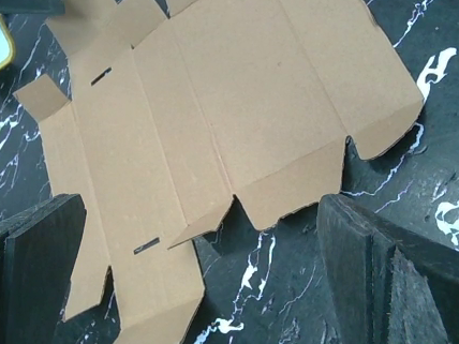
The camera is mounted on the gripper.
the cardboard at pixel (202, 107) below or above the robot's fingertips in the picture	above
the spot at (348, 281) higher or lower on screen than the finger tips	lower
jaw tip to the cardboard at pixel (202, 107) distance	0.211m
